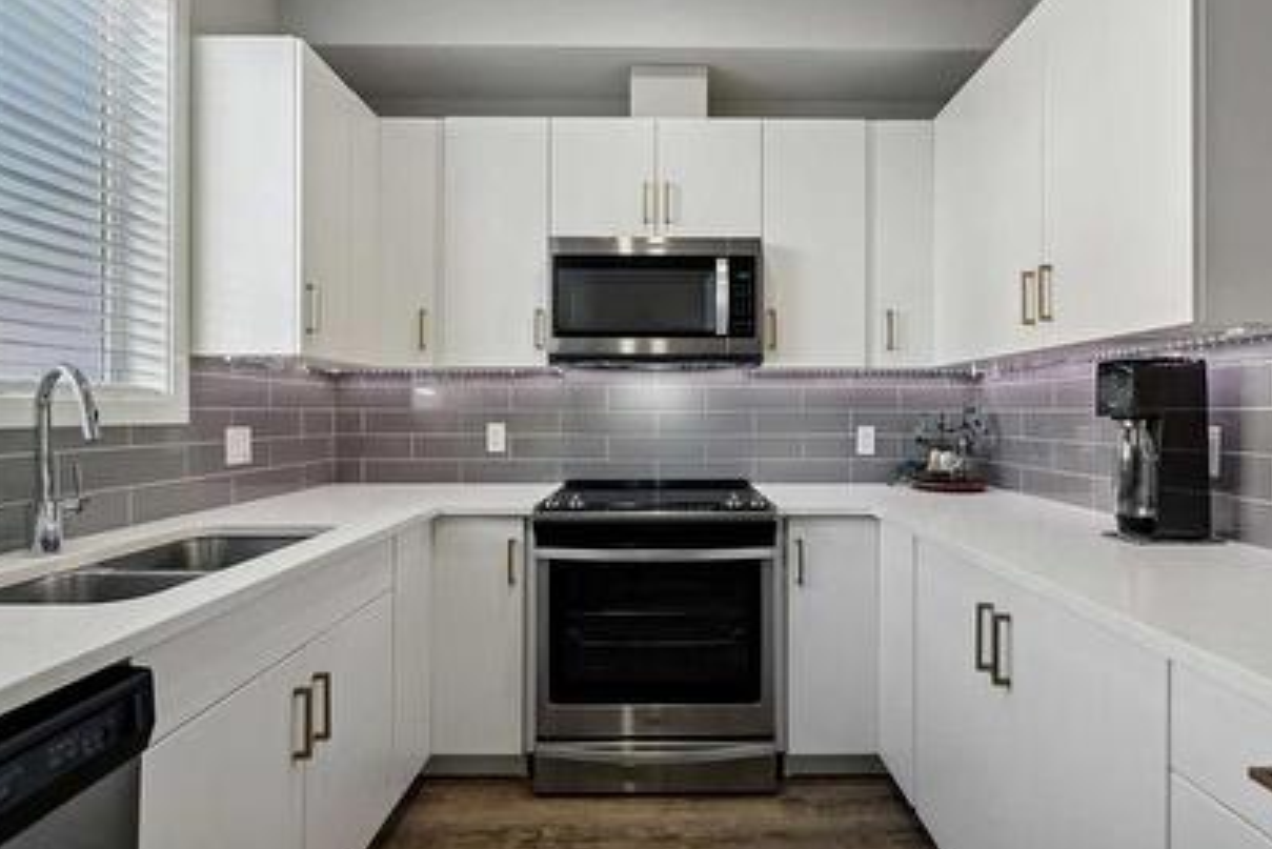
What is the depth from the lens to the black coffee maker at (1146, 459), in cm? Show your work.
Edge pixels: (1150, 356), (1157, 540)
Physical span across the view ~ 39.2 cm
Span in pixels = sqrt((1157 - 1150)**2 + (540 - 356)**2) = 184 px
Focal length ~ 840 px
Distance from the camera = focal length * physical span / span in pixels = 840 * 39.2 / 184 = 179.0 cm
